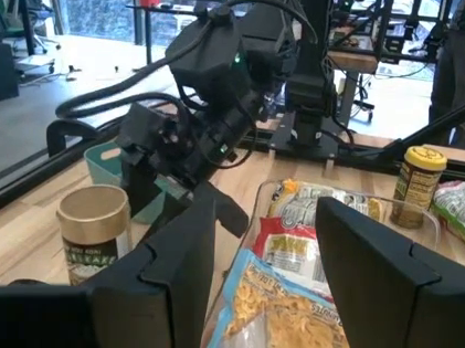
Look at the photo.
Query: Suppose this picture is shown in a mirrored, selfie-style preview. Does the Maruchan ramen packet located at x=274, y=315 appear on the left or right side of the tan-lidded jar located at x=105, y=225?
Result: left
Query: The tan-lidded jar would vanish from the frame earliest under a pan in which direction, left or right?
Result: right
